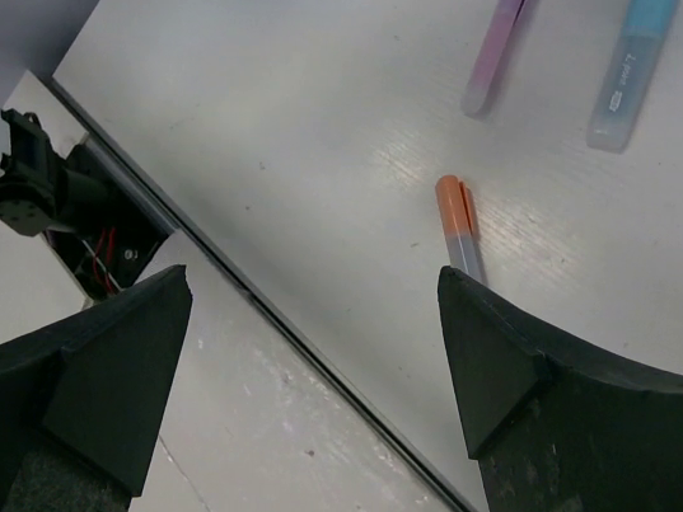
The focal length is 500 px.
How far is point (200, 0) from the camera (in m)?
0.55
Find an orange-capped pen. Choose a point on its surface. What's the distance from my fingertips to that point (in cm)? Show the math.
Where the fingertips would meet: at (311, 279), depth: about 14.9 cm
Orange-capped pen: at (454, 198), depth: about 34.0 cm
Forward = object depth - fingertip depth = 34.0 - 14.9 = 19.1 cm
Right of the fingertips: about 9.0 cm
Down from the fingertips: about -3.0 cm
Straight-line distance = sqrt(forward^2 + right^2 + down^2) = sqrt(19.1^2 + 9.0^2 + (-3.0)^2) = 21.3 cm
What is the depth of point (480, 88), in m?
0.35
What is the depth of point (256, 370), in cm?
39.5
